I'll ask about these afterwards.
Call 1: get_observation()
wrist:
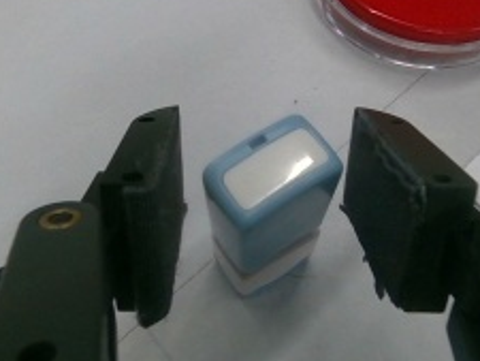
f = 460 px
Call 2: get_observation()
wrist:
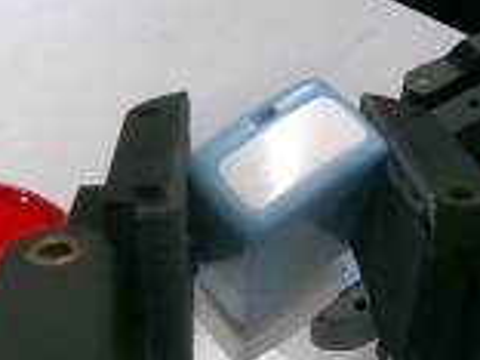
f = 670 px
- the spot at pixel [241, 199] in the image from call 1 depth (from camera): 77 millimetres.
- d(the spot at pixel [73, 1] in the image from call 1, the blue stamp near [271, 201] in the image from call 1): 135 millimetres.
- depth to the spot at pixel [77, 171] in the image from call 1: 142 millimetres.
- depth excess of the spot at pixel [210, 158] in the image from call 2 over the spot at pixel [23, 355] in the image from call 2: 34 millimetres.
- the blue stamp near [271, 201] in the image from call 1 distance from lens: 77 millimetres.
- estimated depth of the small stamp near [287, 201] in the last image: 93 millimetres.
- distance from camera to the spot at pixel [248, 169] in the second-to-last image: 79 millimetres.
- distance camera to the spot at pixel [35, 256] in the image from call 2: 73 millimetres.
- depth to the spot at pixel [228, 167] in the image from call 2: 93 millimetres.
